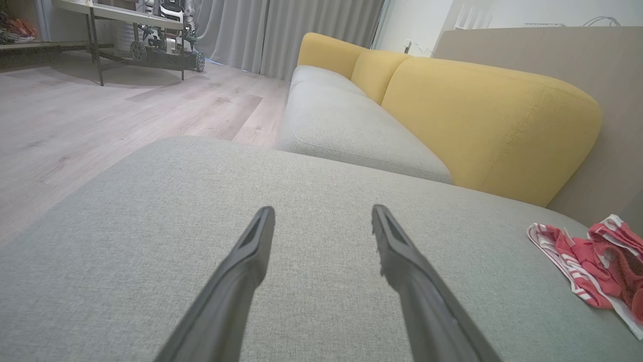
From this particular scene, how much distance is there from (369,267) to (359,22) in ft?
12.746

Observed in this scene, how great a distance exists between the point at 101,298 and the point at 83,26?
273.2 cm

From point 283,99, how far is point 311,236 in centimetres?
249.3

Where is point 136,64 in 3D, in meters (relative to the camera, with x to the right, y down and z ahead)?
(-1.579, -1.085, 2.045)

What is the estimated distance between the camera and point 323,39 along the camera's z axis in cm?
265.4

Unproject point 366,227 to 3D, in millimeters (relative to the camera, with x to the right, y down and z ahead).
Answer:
(61, 49, 329)

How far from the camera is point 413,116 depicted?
1211 millimetres

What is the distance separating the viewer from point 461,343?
0.170 feet

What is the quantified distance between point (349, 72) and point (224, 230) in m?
2.855

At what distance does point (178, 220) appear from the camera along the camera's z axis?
0.878ft

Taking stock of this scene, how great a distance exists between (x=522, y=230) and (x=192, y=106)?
1.883 meters

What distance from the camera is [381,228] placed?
0.305 ft

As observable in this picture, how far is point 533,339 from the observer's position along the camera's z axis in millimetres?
248

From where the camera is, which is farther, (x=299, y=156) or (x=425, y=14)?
(x=425, y=14)

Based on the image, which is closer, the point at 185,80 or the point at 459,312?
the point at 459,312

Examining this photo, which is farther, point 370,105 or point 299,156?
point 370,105

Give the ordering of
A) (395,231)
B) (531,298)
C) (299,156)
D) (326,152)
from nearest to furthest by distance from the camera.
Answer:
(395,231)
(531,298)
(299,156)
(326,152)

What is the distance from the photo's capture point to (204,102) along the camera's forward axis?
182.2cm

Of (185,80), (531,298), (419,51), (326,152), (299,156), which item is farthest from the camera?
(185,80)

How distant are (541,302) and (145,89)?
2287 mm

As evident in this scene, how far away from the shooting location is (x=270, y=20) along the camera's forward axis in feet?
10.678

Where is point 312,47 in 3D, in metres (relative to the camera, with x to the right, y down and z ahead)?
(-0.096, -1.577, 2.671)

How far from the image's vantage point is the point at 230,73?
3.047m
